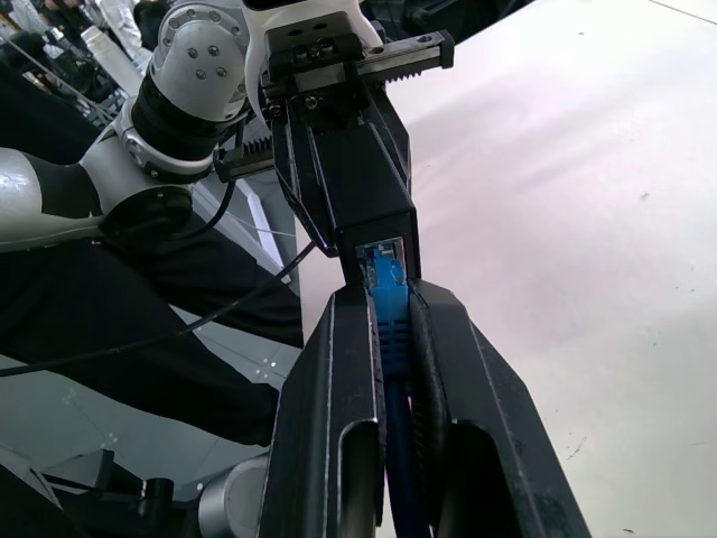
> How far is the point at 188,127 from me, looking through this camera?
Options: 458 millimeters | 844 millimeters | 248 millimeters
248 millimeters
> What distance separates the point at 691,356 from the camera?
Options: 94 millimeters | 890 millimeters | 421 millimeters | 199 millimeters
199 millimeters
> How much further from the lens than the point at 18,243 is the point at 504,231?
Options: 52 millimeters | 92 millimeters
52 millimeters
> Give me the difference in range between the point at 644,290 and the point at 292,195, the first being farther.
Options: 104 millimeters | 47 millimeters | 70 millimeters | 31 millimeters
104 millimeters
> From the camera, how far is the point at 653,381?
Options: 109 millimeters | 201 millimeters
201 millimeters
> I'm wondering how far the point at 188,127 is from the point at 18,243.
Options: 49 millimeters | 32 millimeters | 76 millimeters | 118 millimeters
118 millimeters
